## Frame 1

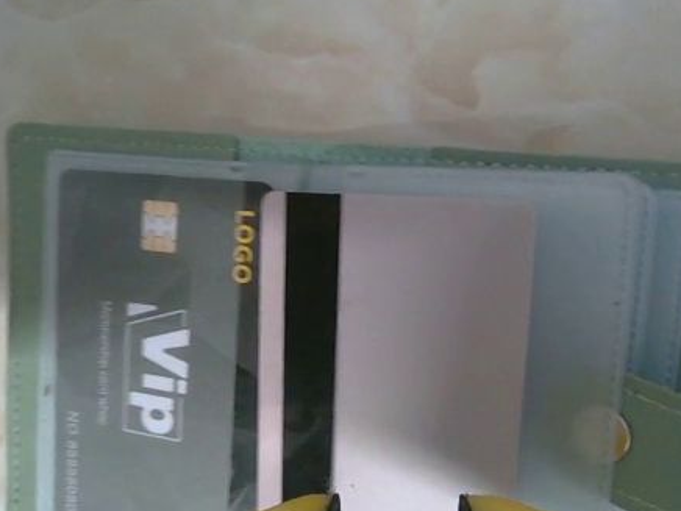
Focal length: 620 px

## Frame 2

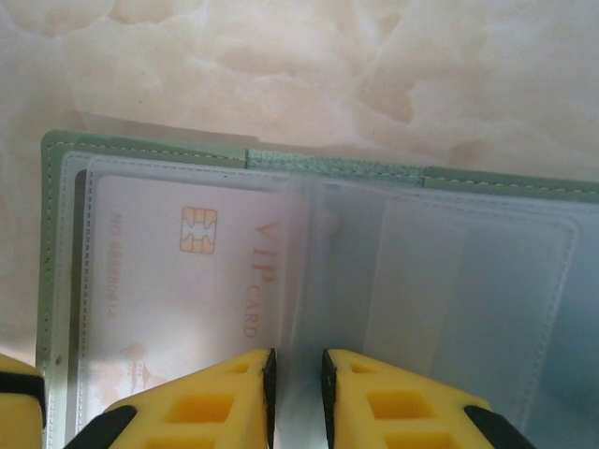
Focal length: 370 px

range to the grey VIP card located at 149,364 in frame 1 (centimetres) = 13.8
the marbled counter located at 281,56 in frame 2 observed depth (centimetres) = 9.2
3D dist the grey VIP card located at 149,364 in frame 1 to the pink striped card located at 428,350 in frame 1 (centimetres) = 6.5
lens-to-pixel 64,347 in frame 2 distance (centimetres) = 10.3
